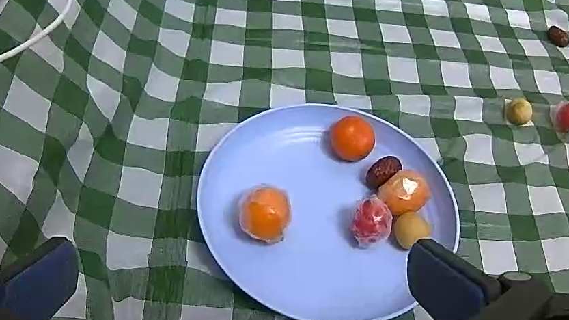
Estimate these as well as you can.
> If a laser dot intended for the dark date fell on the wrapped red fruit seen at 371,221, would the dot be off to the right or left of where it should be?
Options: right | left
left
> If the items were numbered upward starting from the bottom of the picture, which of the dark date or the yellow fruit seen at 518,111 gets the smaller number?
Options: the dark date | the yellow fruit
the yellow fruit
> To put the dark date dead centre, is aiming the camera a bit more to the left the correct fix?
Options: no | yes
no
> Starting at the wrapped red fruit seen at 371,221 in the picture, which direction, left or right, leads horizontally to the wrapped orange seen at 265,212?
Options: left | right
left
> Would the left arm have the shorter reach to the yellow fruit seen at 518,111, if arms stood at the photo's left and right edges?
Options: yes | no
no
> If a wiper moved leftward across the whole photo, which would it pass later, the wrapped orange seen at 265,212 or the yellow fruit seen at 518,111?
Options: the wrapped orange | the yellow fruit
the wrapped orange
